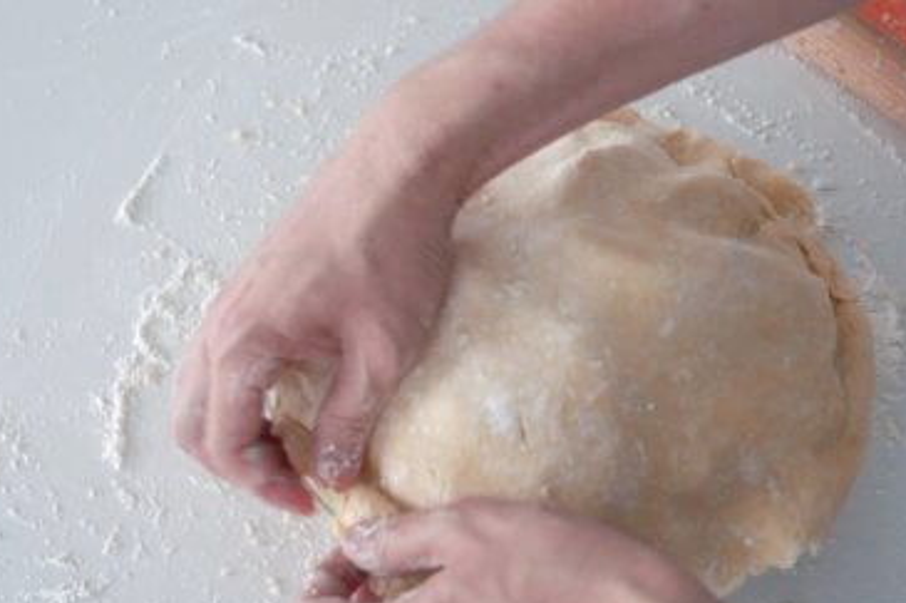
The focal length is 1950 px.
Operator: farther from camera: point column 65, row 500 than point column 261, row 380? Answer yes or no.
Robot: yes
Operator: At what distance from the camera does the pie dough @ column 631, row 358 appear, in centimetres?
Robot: ~80.7 cm
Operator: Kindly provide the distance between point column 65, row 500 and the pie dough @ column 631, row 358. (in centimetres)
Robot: ~28.7 cm
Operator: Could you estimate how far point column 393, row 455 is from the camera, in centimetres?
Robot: ~81.6 cm
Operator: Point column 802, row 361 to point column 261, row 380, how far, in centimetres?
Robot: ~23.3 cm
